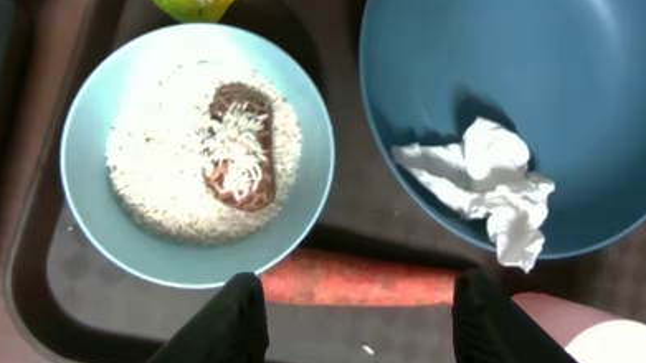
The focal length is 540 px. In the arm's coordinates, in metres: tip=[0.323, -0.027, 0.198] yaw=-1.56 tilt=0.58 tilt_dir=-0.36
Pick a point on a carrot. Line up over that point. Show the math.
Carrot: at (319, 279)
Spot straight below the gripper: (272, 200)
Error right in the picture ≈ 0.024 m
Error up in the picture ≈ -0.039 m
Picture right, in the arm's axes = (cos(yaw), sin(yaw)) = (cos(-1.56), sin(-1.56)) = (0.011, -1.000)
Picture up, in the arm's axes = (-sin(yaw), cos(yaw)) = (1.000, 0.011)
Move = error right · picture right + error up · picture up = 0.024 · (0.011, -1.000) + (-0.039) · (1.000, 0.011) = (-0.039, -0.024) m
Goal = tip + move = (0.323, -0.027) + (-0.039, -0.024) = (0.284, -0.051) m
Distance to move = √((-0.039)² + (-0.024)²) = 0.046 m
Lined up already (within 0.02 m)? 0.046 ≥ 0.02, so no
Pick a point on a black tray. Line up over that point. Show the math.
Black tray: at (96, 315)
Spot straight below the gripper: (272, 200)
Error right in the picture ≈ -0.087 m
Error up in the picture ≈ -0.061 m
Picture right, in the arm's axes = (cos(yaw), sin(yaw)) = (cos(-1.56), sin(-1.56)) = (0.011, -1.000)
Picture up, in the arm's axes = (-sin(yaw), cos(yaw)) = (1.000, 0.011)
Move = error right · picture right + error up · picture up = -0.087 · (0.011, -1.000) + (-0.061) · (1.000, 0.011) = (-0.062, 0.086) m
Goal = tip + move = (0.323, -0.027) + (-0.062, 0.086) = (0.261, 0.059) m
Distance to move = √((-0.062)² + 0.086²) = 0.106 m
Lined up already (within 0.02 m)? 0.106 ≥ 0.02, so no
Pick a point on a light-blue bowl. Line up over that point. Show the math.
Light-blue bowl: at (169, 263)
Spot straight below the gripper: (272, 200)
Error right in the picture ≈ -0.048 m
Error up in the picture ≈ -0.027 m
Picture right, in the arm's axes = (cos(yaw), sin(yaw)) = (cos(-1.56), sin(-1.56)) = (0.011, -1.000)
Picture up, in the arm's axes = (-sin(yaw), cos(yaw)) = (1.000, 0.011)
Move = error right · picture right + error up · picture up = -0.048 · (0.011, -1.000) + (-0.027) · (1.000, 0.011) = (-0.028, 0.048) m
Goal = tip + move = (0.323, -0.027) + (-0.028, 0.048) = (0.295, 0.021) m
Distance to move = √((-0.028)² + 0.048²) = 0.056 m
Lined up already (within 0.02 m)? 0.056 ≥ 0.02, so no
